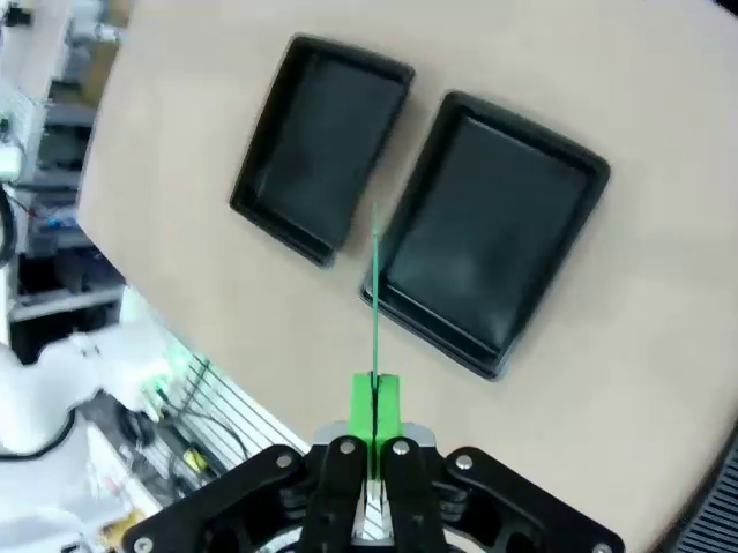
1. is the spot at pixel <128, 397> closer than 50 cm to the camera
nope
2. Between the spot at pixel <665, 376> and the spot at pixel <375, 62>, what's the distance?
36.1 cm
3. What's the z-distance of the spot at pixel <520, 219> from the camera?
31.5 cm
